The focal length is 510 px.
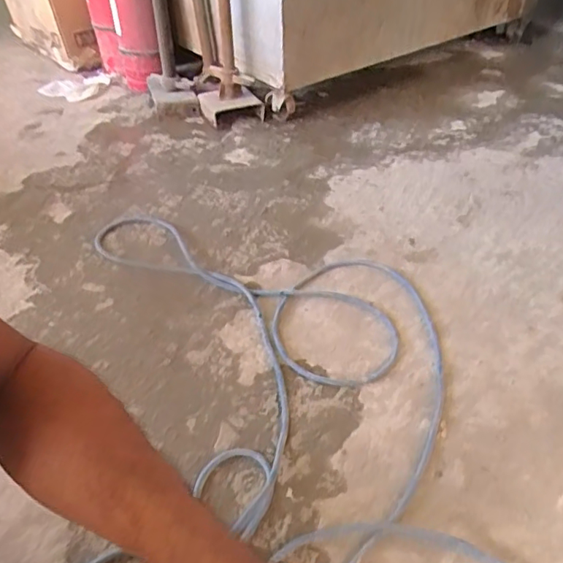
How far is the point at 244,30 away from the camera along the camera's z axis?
1.190m

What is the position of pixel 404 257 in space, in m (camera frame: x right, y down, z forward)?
(0.219, -0.040, 0.885)

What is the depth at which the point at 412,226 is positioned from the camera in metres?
0.955

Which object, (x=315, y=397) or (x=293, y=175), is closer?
(x=315, y=397)

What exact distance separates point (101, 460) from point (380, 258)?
676 millimetres

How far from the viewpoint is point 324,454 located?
2.049ft

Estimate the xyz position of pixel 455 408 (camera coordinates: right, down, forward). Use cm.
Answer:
(23.4, 17.1, 65.4)

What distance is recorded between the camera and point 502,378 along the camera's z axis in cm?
68.2

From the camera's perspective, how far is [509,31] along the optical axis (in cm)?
159.7

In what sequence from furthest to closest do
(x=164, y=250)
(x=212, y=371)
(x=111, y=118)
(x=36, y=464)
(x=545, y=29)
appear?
(x=545, y=29) > (x=111, y=118) > (x=164, y=250) > (x=212, y=371) > (x=36, y=464)

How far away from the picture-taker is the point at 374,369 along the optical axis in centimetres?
71.1

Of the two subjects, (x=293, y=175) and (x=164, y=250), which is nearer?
(x=164, y=250)

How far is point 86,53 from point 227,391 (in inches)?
47.19

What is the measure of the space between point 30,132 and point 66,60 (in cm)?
34.0

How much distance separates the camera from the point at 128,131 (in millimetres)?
1272

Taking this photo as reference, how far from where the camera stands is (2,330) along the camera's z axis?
1.154 ft

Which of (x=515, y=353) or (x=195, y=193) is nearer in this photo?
(x=515, y=353)

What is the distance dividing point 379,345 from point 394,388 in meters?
0.078

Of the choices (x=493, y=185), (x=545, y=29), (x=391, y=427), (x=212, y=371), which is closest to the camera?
(x=391, y=427)

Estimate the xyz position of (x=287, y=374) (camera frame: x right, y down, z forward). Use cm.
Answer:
(1.0, 13.4, 72.2)

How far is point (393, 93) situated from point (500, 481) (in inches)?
43.12

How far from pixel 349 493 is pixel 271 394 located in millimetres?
175

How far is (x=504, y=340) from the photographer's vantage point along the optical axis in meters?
0.732
